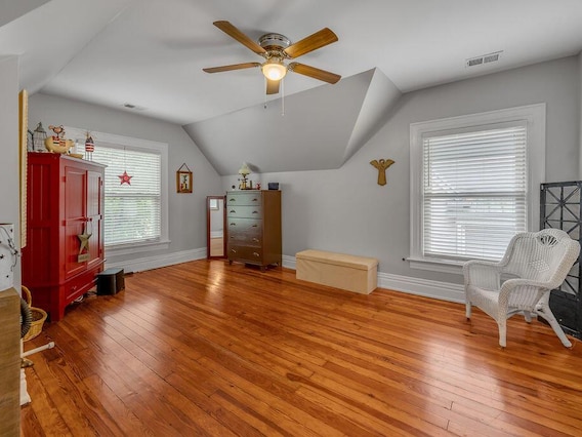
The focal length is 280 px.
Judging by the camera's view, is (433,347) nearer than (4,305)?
No

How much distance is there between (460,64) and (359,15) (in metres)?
1.44

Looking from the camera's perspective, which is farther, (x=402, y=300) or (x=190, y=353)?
(x=402, y=300)

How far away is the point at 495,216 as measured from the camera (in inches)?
124

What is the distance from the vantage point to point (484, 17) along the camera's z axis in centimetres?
217

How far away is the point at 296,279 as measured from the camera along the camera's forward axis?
4413mm

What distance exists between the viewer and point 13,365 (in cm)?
117

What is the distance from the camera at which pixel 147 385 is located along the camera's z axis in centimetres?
191

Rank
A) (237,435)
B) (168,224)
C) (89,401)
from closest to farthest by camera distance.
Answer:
(237,435) → (89,401) → (168,224)

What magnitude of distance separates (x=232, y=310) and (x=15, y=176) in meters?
2.17

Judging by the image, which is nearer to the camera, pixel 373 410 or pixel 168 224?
pixel 373 410

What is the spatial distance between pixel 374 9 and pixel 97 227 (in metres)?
3.87

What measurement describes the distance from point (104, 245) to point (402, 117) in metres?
4.49

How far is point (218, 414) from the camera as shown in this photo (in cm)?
164

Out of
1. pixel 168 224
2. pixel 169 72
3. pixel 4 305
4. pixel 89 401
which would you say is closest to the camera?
pixel 4 305

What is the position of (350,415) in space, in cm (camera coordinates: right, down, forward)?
(34, 112, 162)

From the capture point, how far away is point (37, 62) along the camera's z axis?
2244 mm

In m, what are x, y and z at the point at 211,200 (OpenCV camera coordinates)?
(-1.61, -0.37, 5.83)

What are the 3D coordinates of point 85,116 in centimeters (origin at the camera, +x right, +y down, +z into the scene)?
(-301, -149, 422)

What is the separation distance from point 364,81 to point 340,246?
2354 mm

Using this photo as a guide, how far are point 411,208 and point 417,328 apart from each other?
5.09ft

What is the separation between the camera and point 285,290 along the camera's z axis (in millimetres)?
3890

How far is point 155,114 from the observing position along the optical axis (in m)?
4.71
